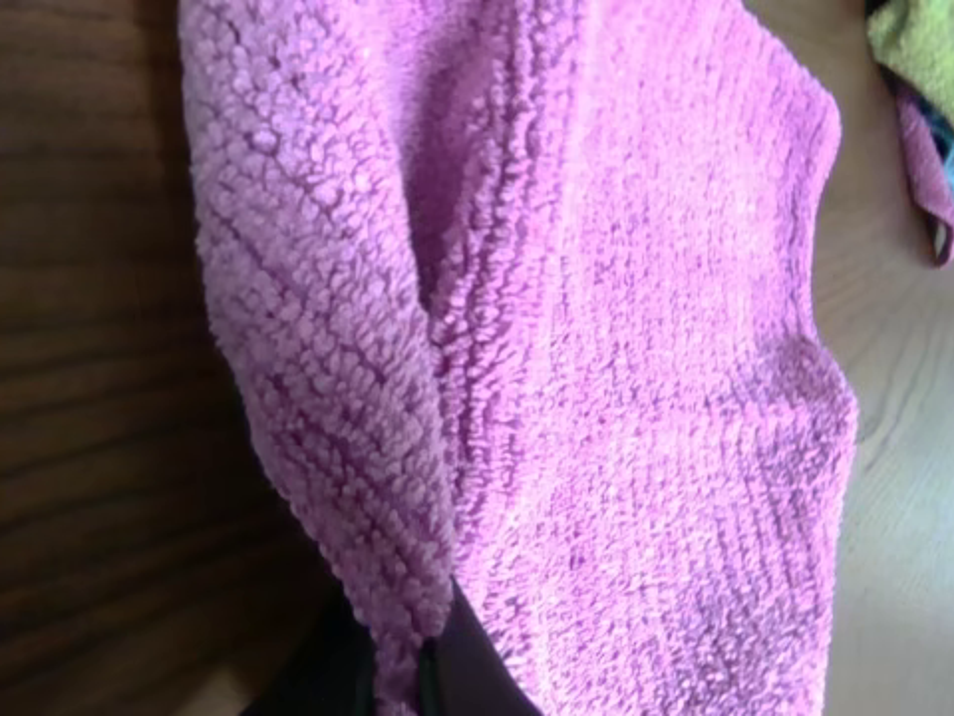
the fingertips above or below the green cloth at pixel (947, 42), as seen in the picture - below
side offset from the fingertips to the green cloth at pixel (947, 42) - 271 millimeters to the right
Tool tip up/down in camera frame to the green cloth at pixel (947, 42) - up
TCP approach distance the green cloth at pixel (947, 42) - 280 millimeters
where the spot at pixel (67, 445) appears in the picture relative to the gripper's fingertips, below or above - above
